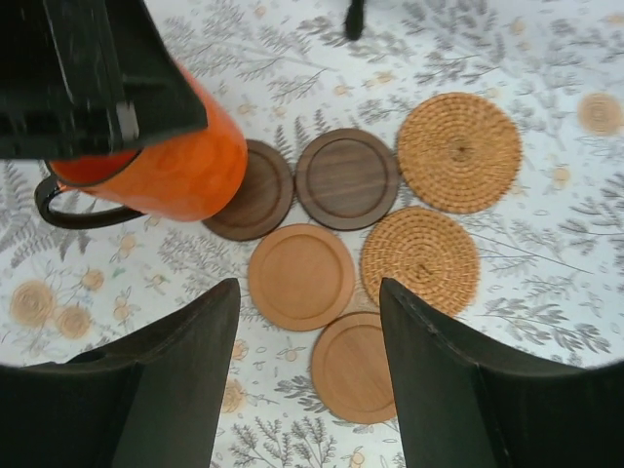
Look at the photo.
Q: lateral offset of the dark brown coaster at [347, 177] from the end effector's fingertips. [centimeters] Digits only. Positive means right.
+3.1
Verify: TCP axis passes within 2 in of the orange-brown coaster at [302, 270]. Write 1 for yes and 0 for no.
0
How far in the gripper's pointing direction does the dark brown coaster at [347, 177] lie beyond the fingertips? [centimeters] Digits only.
17.0
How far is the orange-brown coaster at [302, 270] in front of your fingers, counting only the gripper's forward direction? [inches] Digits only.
4.1
